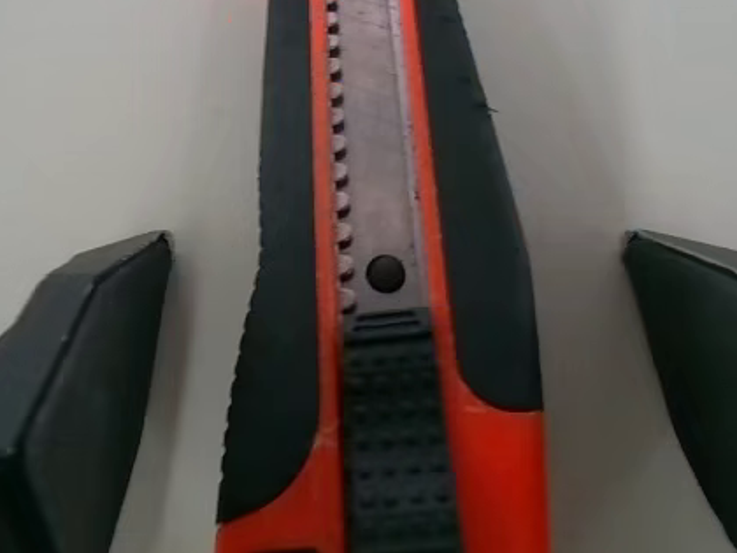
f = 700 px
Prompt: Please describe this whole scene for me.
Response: A utility knife with a bright orange-red and black handle lies between two dark gripper fingers, one at each side of the view. A grey metal strip runs along the middle of the handle, with a ridged black slider below it. The background is a plain, pale surface.

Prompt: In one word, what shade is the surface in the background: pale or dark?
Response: Pale

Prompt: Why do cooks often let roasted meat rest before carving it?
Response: Resting helps the meat hold on to its juices, so less runs out when it is cut.

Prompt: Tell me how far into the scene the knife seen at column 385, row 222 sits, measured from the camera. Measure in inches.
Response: 3.4 inches

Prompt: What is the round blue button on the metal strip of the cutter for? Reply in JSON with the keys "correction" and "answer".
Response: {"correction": "The round spot on the metal strip is black, not blue.", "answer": "Its purpose can't be told for sure from the photo."}

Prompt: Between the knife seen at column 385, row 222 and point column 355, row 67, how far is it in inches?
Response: 1.0 inches

